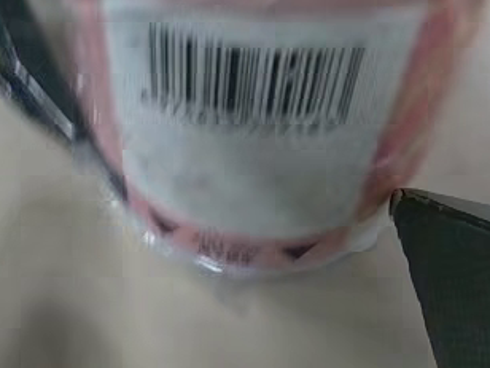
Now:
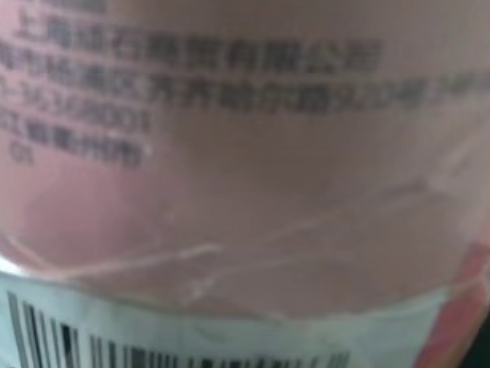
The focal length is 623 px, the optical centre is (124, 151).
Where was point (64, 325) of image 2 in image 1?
moved
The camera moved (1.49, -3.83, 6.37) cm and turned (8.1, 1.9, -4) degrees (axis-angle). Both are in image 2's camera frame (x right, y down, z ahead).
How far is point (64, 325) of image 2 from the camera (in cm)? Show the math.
In image 1: it moved, so can't triangulate
Estimated depth ≈ 5.2 cm
